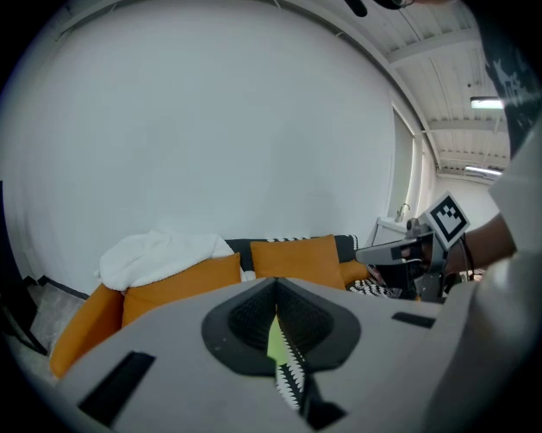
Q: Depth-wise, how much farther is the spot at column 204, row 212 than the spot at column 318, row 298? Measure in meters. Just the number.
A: 0.531
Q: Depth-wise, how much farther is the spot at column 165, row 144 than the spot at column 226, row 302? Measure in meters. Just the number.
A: 0.398
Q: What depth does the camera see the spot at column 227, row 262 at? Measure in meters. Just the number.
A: 0.523
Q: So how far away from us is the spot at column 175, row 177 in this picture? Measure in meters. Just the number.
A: 0.516
